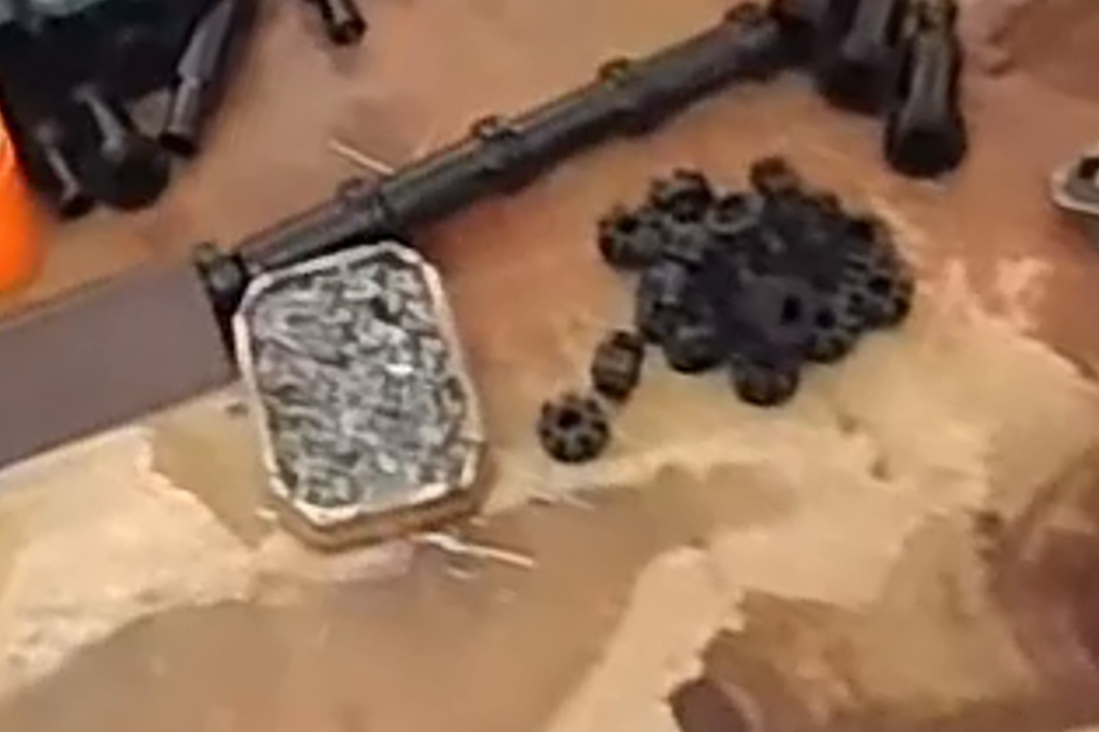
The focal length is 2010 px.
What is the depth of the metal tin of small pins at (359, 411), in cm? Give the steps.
Endpoints: (325, 253), (399, 534)
Physical span ≈ 8.2 cm
Apparent span = √((399 − 325)² + (534 − 253)²) = 291 px
Depth = focal length × physical span / apparent span = 2010 × 8.2 / 291 = 56.6 cm
